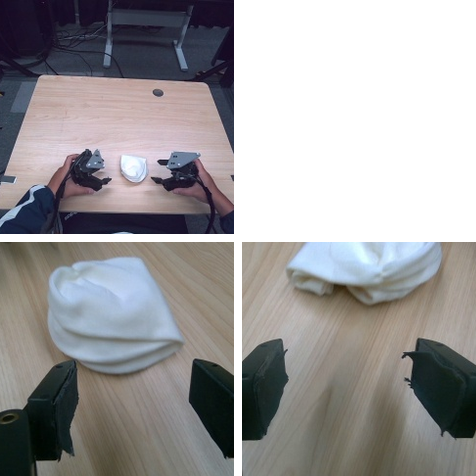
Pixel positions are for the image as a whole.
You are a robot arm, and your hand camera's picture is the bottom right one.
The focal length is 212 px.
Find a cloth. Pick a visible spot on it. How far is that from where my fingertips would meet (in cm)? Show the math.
Where the fingertips would meet: at (354, 362), depth ≈ 11.2 cm
Cloth: at (373, 266), depth ≈ 12.5 cm
Forward = object depth - fingertip depth = 12.5 - 11.2 = 1.3 cm
Right of the fingertips ≈ 1.2 cm
Down from the fingertips ≈ -5.7 cm
Straight-line distance = sqrt(forward^2 + right^2 + down^2) = sqrt(1.3^2 + 1.2^2 + (-5.7)^2) = 6.0 cm
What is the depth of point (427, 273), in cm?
13.6
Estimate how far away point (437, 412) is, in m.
0.09
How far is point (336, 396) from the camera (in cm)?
12.9
